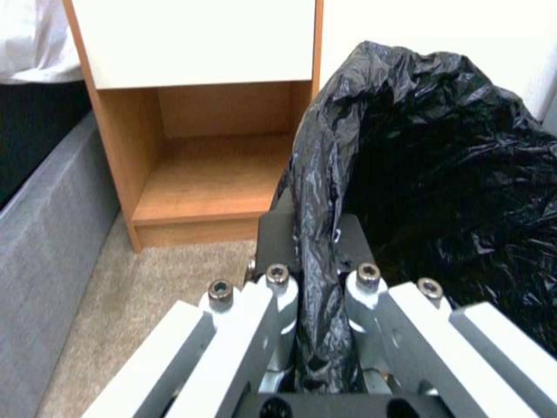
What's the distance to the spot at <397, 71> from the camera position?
Roughly 145 millimetres from the viewpoint.
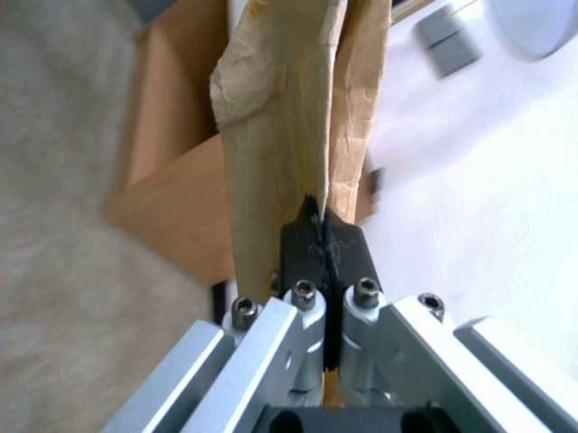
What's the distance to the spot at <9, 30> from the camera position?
Roughly 419 millimetres from the viewpoint.
